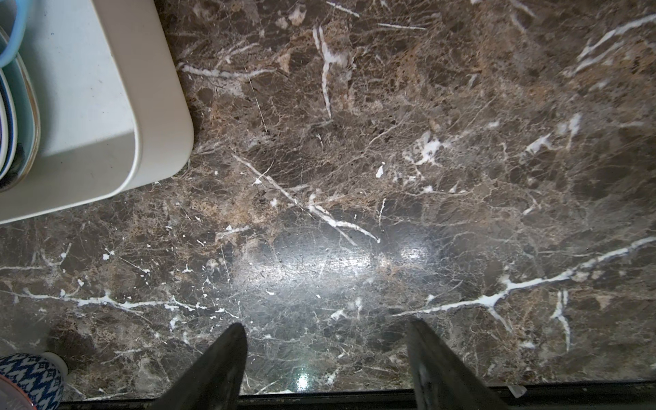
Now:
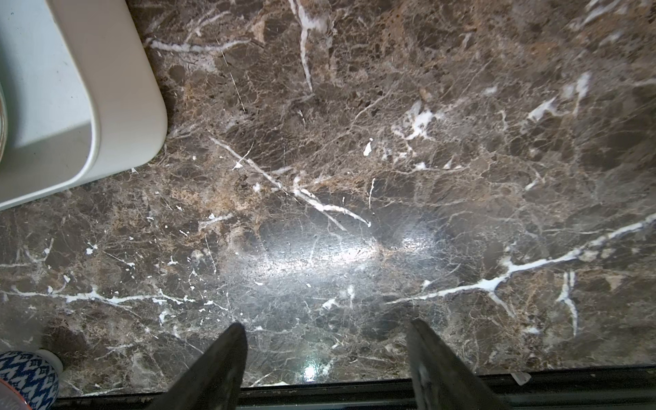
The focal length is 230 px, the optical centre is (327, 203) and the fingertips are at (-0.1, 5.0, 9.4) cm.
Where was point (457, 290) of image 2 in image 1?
[459, 305]
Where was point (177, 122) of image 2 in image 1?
[202, 139]
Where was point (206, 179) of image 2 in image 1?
[226, 193]
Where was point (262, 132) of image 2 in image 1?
[282, 152]
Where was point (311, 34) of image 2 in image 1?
[332, 67]
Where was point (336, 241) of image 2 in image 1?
[347, 255]
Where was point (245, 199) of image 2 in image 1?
[262, 213]
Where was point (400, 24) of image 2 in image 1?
[413, 63]
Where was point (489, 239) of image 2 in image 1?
[490, 258]
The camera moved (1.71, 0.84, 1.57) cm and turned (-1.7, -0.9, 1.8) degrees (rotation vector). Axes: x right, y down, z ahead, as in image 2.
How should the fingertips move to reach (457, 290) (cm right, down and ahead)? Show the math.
Match in image 1: (459, 305)
Lens distortion: small
With the camera's turn undone = (459, 305) rotated by (1.7, 0.9, -1.8) degrees = (465, 294)
Disparity in x = 465 - 457 = 8 px, too small to triangulate
Depth by eye ≈ 23.0 cm
Right of the camera ≈ 12.9 cm
Down from the camera ≈ 8.2 cm
Offset = (right, down, depth) - fingertips = (12.9, 8.2, 23.0) - (-0.1, 5.0, 9.4) = (13.0, 3.2, 13.6) cm
Would closing now pinch that exact spot? no
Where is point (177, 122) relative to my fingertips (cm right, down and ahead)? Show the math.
Match in image 1: (202, 139)
Lens distortion: small
With the camera's turn undone = (202, 139) rotated by (1.7, 0.9, -1.8) degrees = (204, 136)
Disparity in x = 204 - 177 = 27 px
Pixels from centre = 204 - 327 = -123 px
Depth = (focal length × move right - pixels from centre × move ahead) / disparity = (230 × 1.71 - (-123) × 1.57) / 27 = (393.3 - (-193.11)) / 27 = 586.41 / 27 = 21.7 cm
Right of the camera ≈ -14.3 cm
Down from the camera ≈ -7.2 cm
Offset = (right, down, depth) - fingertips = (-14.3, -7.2, 21.7) - (-0.1, 5.0, 9.4) = (-14.2, -12.2, 12.3) cm
Would closing now pinch that exact spot? no
